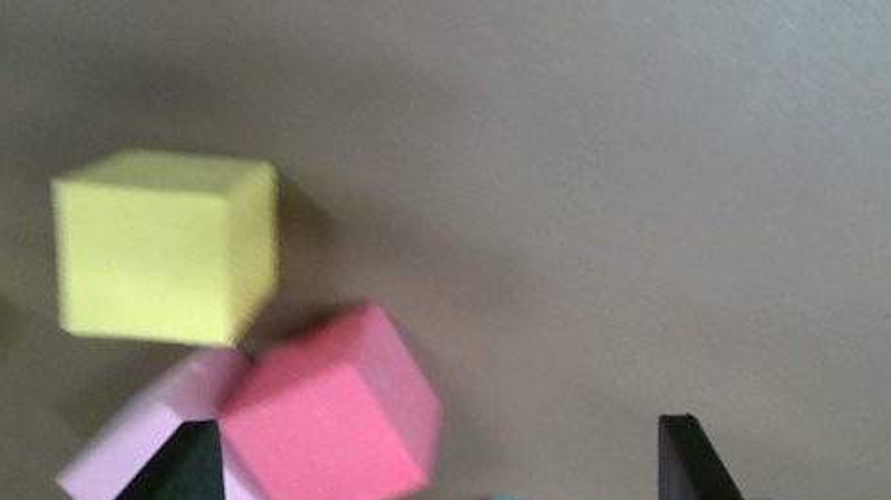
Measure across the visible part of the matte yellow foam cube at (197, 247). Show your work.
Real span ≈ 8.6 cm
Opposite edges: (58, 247), (276, 247)
Span in pixels = 276 - 58 = 218 px
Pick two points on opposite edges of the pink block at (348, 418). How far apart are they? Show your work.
Real span ≈ 8.2 cm
Opposite edges: (249, 468), (425, 380)
Span in pixels = √((425 - 249)² + (468 - 380)²) = 197 px
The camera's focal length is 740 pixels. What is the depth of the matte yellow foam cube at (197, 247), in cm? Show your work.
Depth = focal length · real span / span in pixels = 740 · 8.6 / 218 = 29.2 cm
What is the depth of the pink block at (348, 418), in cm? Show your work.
Depth = focal length · real span / span in pixels = 740 · 8.2 / 197 = 30.8 cm
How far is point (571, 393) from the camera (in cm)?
34.4
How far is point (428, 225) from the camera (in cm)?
32.9
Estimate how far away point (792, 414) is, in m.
0.34
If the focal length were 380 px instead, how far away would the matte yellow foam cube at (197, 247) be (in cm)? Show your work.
Depth = focal length · real span / span in pixels = 380 · 8.6 / 218 = 15.0 cm
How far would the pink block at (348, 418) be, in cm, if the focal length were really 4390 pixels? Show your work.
Depth = focal length · real span / span in pixels = 4390 · 8.2 / 197 = 182.7 cm
